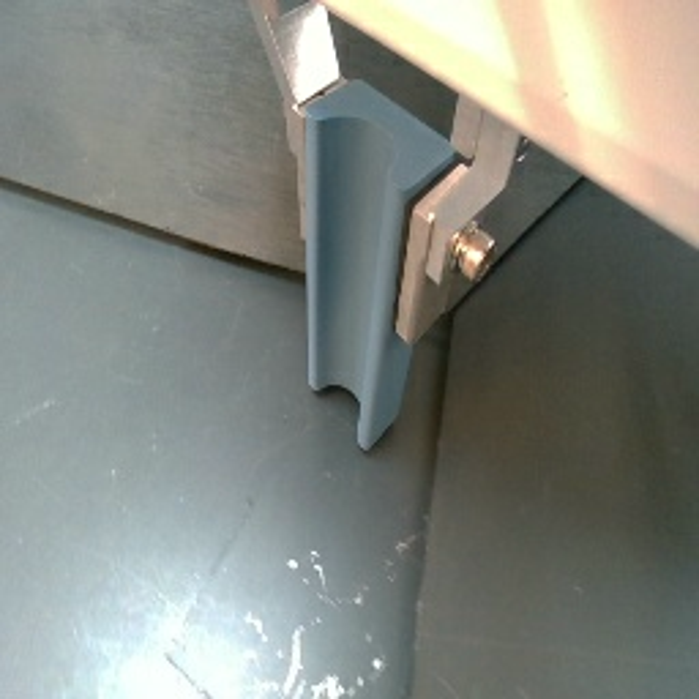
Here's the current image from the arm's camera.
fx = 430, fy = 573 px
Of the spot at pixel 520,490 and the spot at pixel 162,154, the one sitting further away is the spot at pixel 162,154.
The distance from the camera to the spot at pixel 88,110 is 236 mm.
The distance from the camera to the spot at pixel 653,249 is 156 mm.
